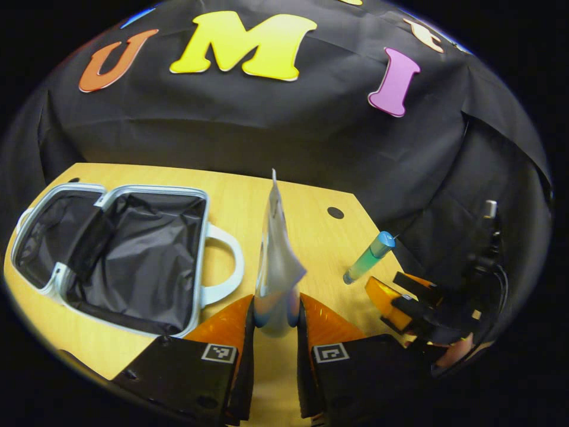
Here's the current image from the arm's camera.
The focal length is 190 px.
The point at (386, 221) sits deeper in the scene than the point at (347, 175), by 4 in.
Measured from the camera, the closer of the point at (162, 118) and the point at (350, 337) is the point at (350, 337).
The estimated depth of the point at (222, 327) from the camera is 3 in.
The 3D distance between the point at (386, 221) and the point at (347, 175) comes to 11 in.
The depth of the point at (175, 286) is 9 in.
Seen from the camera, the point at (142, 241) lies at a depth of 10 in.
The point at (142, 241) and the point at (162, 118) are 15 in apart.
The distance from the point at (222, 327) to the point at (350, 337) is 3 in.
